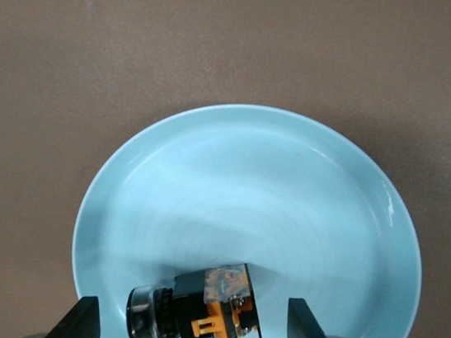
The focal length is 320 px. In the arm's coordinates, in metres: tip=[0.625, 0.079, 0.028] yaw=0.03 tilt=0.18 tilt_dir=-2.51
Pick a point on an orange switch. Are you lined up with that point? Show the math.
Orange switch: pixel (212, 309)
Going straight down, the gripper lands at: (193, 315)
Error right in the picture ≈ 0.011 m
Error up in the picture ≈ 0.007 m
Picture right, in the arm's axes = (cos(yaw), sin(yaw)) = (cos(0.03), sin(0.03)) = (1.000, 0.030)
Picture up, in the arm's axes = (-sin(yaw), cos(yaw)) = (-0.030, 1.000)
Move = error right · picture right + error up · picture up = 0.011 · (1.000, 0.030) + 0.007 · (-0.030, 1.000) = (0.011, 0.007) m
Target = tip + move = (0.625, 0.079) + (0.011, 0.007) = (0.636, 0.086) m
Length of the move = √(0.011² + 0.007²) = 0.013 m
Lined up (within 0.02 m)? 0.013 < 0.02, so yes
